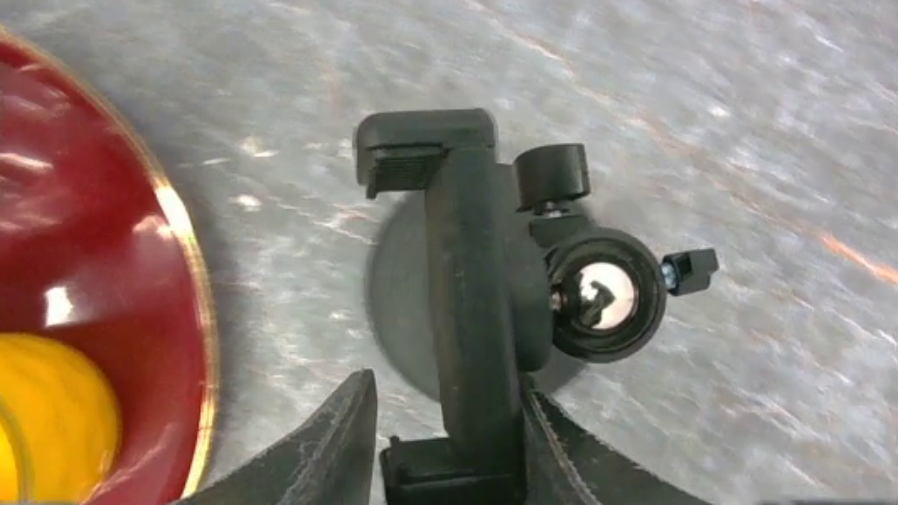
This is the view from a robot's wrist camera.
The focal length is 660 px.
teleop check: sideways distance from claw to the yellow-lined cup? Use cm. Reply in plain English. The horizontal offset in the image from the tool tip to the yellow-lined cup is 13.5cm to the left.
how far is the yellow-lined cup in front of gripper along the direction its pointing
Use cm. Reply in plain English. Along the gripper's pointing direction, the yellow-lined cup lies ahead of the fingertips by 2.7cm.
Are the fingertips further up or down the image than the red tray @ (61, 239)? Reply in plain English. The fingertips are further down in the image.
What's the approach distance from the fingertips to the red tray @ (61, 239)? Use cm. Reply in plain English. Projected onto the approach axis, the distance from the fingertips to the red tray comes to 12.4cm.
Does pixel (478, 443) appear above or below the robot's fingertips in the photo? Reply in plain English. In the photo, pixel (478, 443) is below the robot's fingertips.
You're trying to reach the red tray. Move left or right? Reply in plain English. Relative to the gripper, the red tray is on the left.
